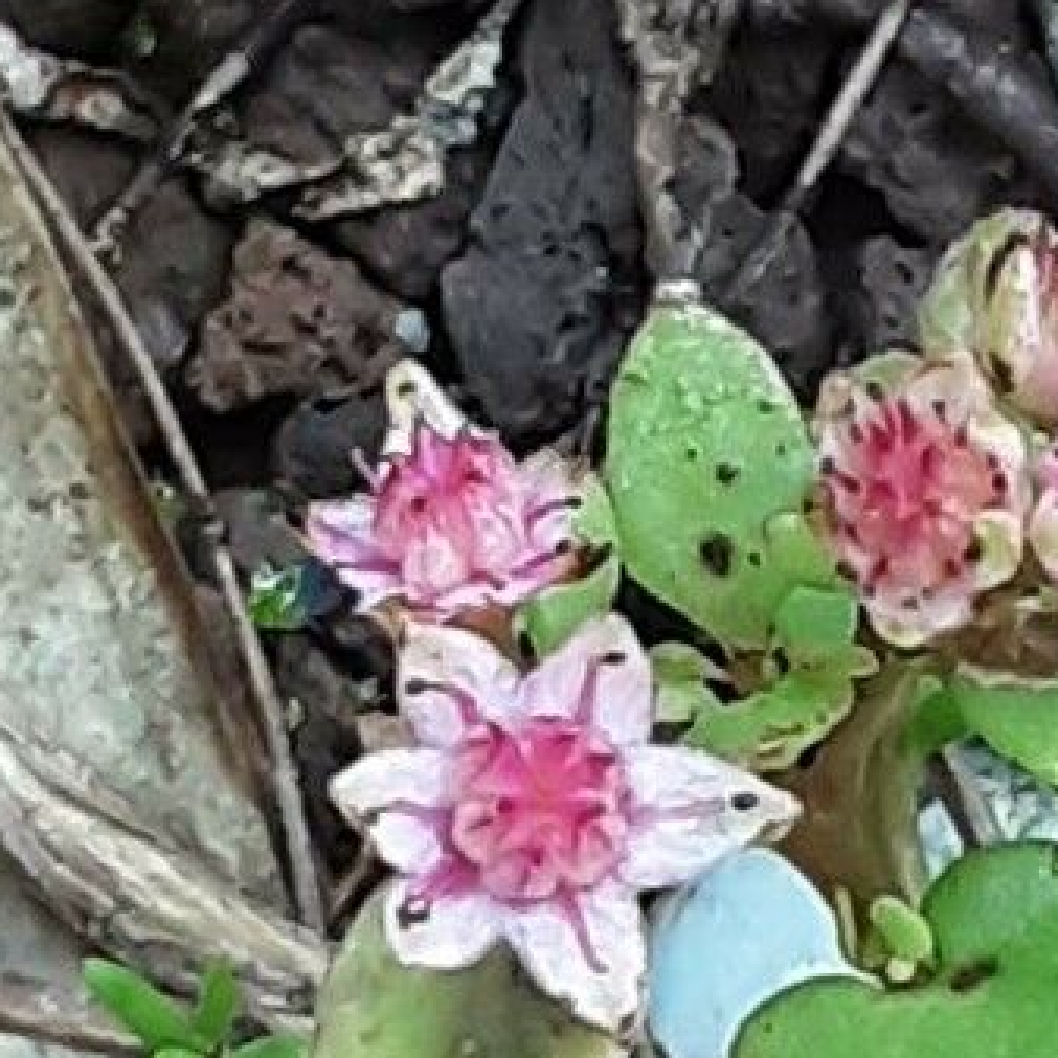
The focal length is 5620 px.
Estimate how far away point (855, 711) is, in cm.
15.2
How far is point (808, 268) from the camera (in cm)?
17.8
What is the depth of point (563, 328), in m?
0.18
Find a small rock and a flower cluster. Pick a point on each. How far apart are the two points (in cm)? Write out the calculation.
Small rock: at (290, 324), depth ≈ 17.8 cm
Flower cluster: at (513, 736), depth ≈ 14.0 cm
Difference across the image ≈ 1.4 cm
Depth difference = 17.8 - 14.0 = 3.8 cm
Distance = √(difference across the image² + depth difference²) = √(1.4² + 3.8²) = 4.0 cm
